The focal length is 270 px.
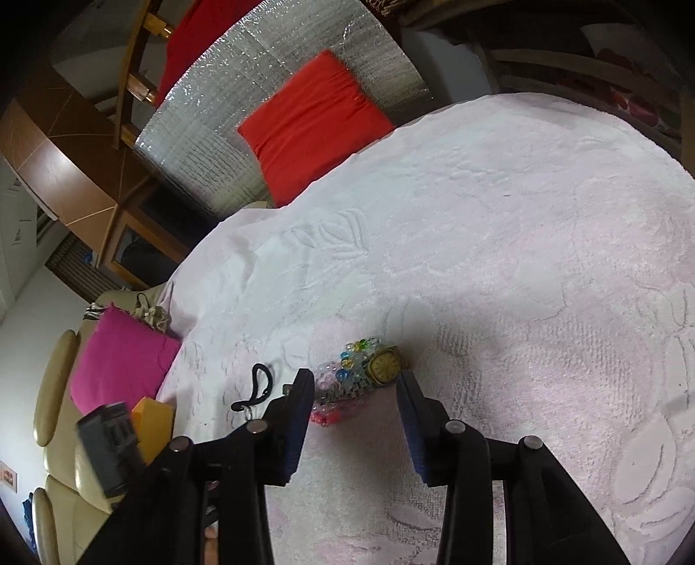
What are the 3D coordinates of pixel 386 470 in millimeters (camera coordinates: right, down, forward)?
(22, 106, 147)

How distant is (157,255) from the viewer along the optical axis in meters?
0.89

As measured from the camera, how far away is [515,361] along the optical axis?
0.14m

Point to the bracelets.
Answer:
[344, 374]

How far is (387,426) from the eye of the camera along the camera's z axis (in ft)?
0.54

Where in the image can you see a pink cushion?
[116,366]

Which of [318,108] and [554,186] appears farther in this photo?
[318,108]

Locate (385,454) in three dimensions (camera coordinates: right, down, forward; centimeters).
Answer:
(2.2, 9.7, 15.4)

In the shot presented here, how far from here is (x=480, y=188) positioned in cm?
22.5

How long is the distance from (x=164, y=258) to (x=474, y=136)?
3.721ft

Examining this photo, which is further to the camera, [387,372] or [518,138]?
[518,138]

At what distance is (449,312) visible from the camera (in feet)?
0.60

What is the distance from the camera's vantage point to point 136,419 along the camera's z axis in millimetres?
436

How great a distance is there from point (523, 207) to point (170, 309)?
2.838 feet

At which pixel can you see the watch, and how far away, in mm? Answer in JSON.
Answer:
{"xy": [384, 367], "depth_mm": 182}

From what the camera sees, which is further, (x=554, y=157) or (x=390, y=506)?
(x=554, y=157)

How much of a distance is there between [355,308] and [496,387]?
0.14 meters

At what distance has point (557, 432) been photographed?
100 mm

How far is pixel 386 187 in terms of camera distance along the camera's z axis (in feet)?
1.10

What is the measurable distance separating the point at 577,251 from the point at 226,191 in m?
1.14
